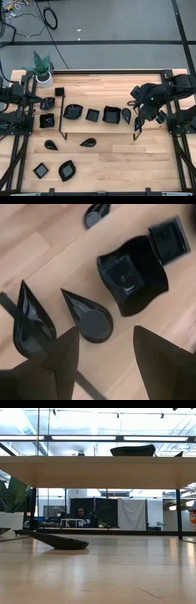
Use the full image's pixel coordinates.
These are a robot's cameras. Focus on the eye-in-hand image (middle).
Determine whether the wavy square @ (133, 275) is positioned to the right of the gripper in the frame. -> yes
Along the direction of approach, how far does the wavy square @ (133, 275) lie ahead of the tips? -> 5.5 in
